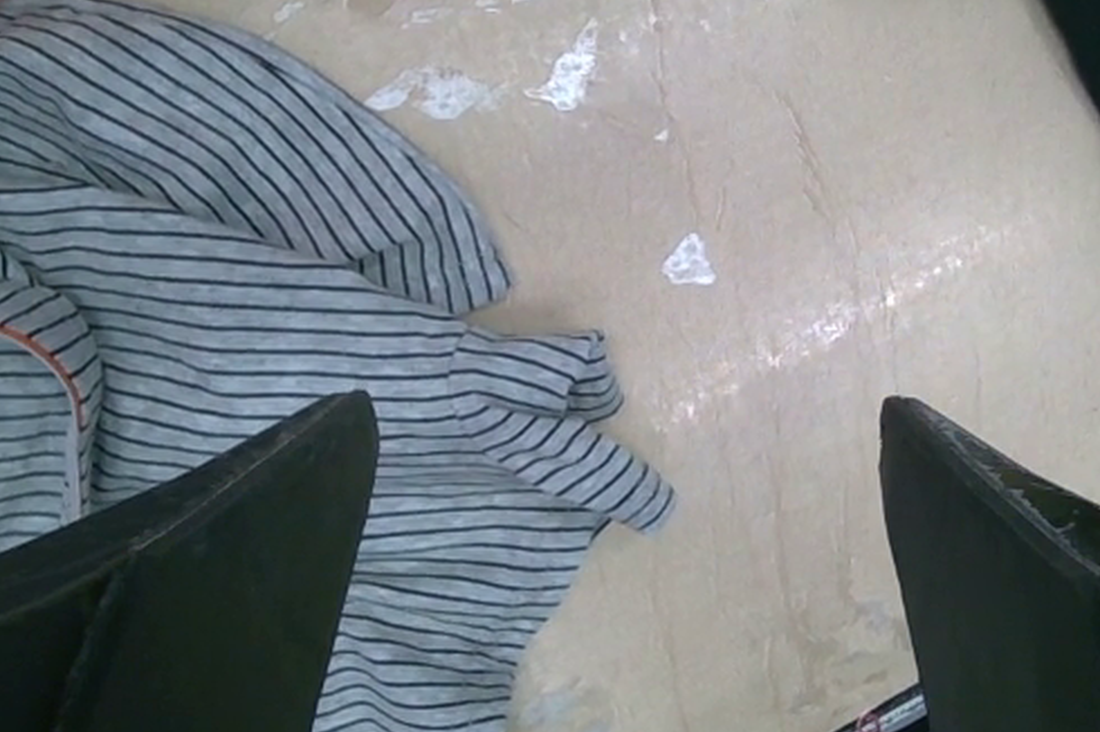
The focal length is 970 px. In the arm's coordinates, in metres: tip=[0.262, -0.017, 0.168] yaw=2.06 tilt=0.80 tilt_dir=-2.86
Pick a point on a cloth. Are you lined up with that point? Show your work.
Cloth: pixel (167, 250)
Spot straight below the gripper: (535, 298)
Offset right in the picture ~ -0.099 m
Offset up in the picture ~ 0.018 m
Picture right, in the arm's axes = (cos(yaw), sin(yaw)) = (cos(2.06), sin(2.06)) = (-0.470, 0.883)
Picture up, in the arm's axes = (-sin(yaw), cos(yaw)) = (-0.883, -0.470)
Move = offset right * picture right + offset up * picture up = -0.099 * (-0.470, 0.883) + 0.018 * (-0.883, -0.470) = (0.031, -0.096) m
New position = tip + move = (0.262, -0.017) + (0.031, -0.096) = (0.293, -0.113) m
Length of the move = sqrt(0.031**2 + (-0.096)**2) = 0.101 m
Lined up (within 0.02 m)? 0.101 >= 0.02, so no
